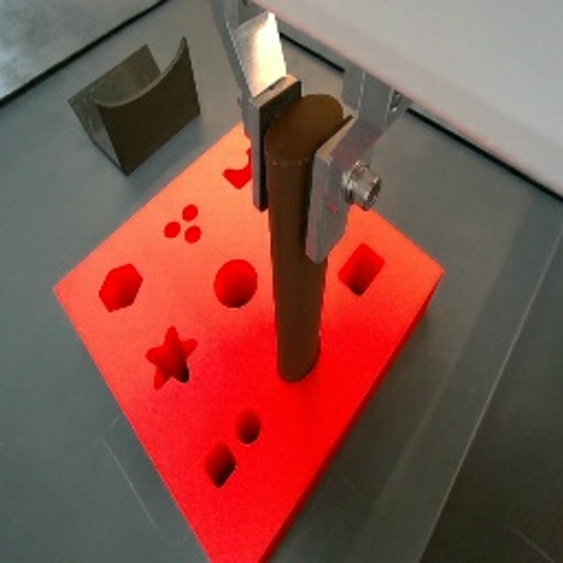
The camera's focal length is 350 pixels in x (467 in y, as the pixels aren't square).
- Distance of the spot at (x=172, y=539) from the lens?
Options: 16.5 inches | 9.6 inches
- 9.6 inches
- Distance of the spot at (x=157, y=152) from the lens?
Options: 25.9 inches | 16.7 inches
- 16.7 inches
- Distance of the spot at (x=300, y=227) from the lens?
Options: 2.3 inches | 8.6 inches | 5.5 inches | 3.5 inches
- 5.5 inches
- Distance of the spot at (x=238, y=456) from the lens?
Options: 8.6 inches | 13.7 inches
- 8.6 inches
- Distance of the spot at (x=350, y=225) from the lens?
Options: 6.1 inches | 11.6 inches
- 11.6 inches
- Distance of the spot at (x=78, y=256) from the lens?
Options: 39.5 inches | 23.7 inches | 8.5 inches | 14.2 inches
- 14.2 inches
